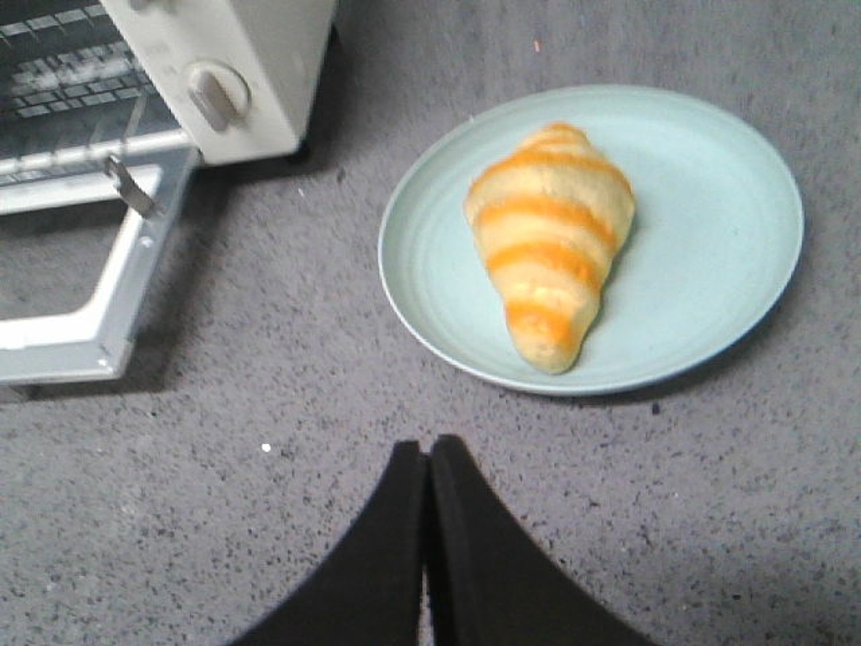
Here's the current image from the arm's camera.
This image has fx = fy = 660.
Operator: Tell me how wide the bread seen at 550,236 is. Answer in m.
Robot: 0.077
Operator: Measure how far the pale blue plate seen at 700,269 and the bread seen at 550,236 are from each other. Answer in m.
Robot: 0.076
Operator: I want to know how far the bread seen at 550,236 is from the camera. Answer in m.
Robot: 0.300
